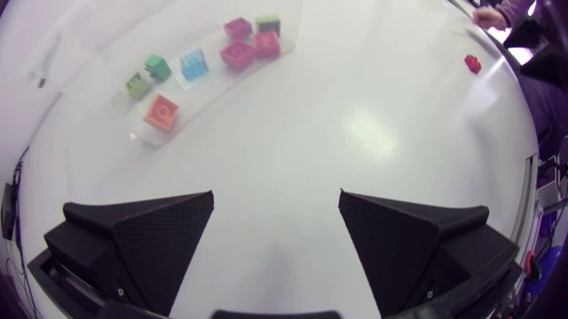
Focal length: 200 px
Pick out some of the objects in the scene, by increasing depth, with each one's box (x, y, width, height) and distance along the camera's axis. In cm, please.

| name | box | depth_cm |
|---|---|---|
| green toy block | [126, 73, 24, 27] | 13.4 |
| green toy block | [145, 55, 26, 26] | 13.6 |
| pink toy block | [224, 18, 28, 21] | 16.2 |
| blue toy block | [180, 49, 29, 32] | 16.3 |
| green toy block | [256, 15, 24, 21] | 17.8 |
| red toy block | [144, 95, 34, 35] | 18.0 |
| pink toy block | [220, 40, 36, 30] | 19.4 |
| red toy block | [254, 30, 26, 28] | 21.0 |

